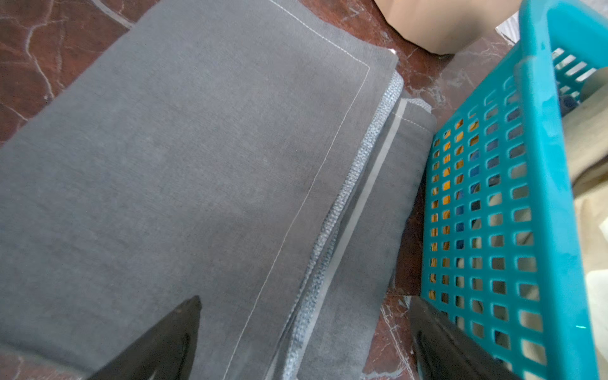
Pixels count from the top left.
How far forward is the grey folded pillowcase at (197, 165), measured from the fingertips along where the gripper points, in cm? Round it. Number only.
6
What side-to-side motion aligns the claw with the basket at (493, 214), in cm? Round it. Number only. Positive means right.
10
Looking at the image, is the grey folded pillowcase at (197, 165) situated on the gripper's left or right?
left
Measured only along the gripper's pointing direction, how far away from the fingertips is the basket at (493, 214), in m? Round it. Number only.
0.03
